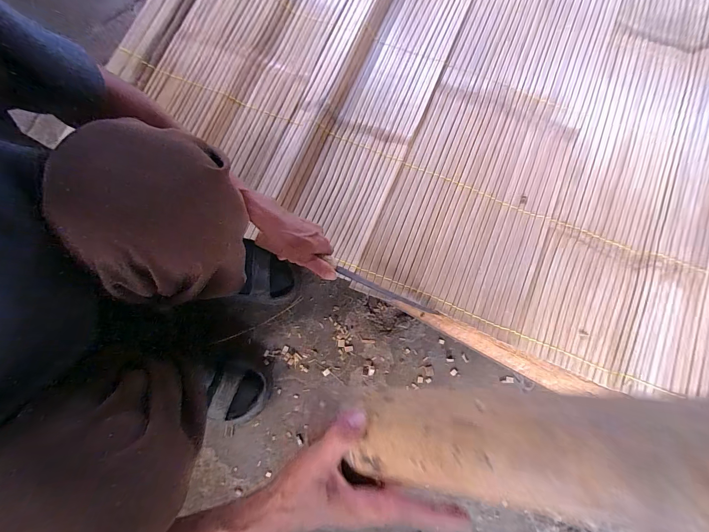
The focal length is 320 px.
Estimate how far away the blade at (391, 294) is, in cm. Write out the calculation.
Edge pixels: (335, 267), (436, 314)
Real span ≈ 18.9 cm
Span in pixels = √((436 - 335)² + (314 - 267)²) = 111 px
Distance = focal length × real span / span in pixels = 320 × 18.9 / 111 = 54.5 cm
